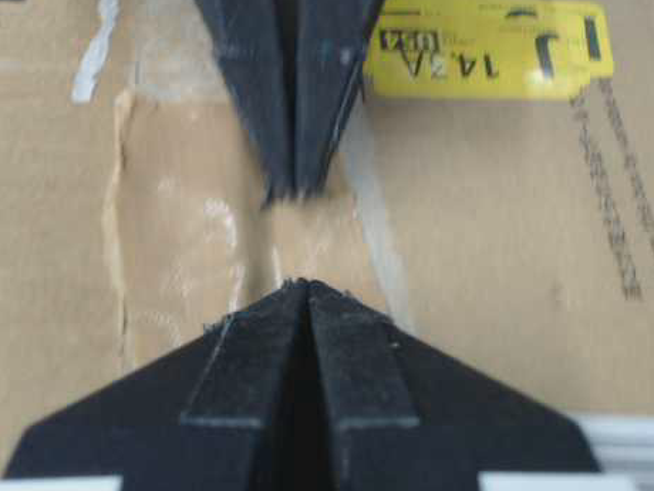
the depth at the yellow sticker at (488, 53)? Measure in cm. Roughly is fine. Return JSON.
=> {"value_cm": 21}
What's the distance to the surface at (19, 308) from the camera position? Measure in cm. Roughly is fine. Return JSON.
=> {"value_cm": 17}
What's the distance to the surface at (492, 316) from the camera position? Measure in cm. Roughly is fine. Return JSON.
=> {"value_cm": 18}
